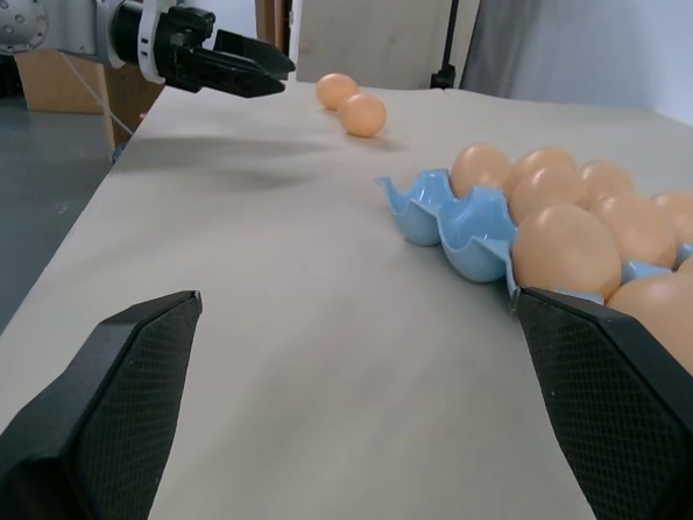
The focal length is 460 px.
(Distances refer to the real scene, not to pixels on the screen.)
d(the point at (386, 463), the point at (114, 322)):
4 in
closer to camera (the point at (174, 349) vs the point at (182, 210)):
the point at (174, 349)
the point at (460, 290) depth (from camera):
9 in
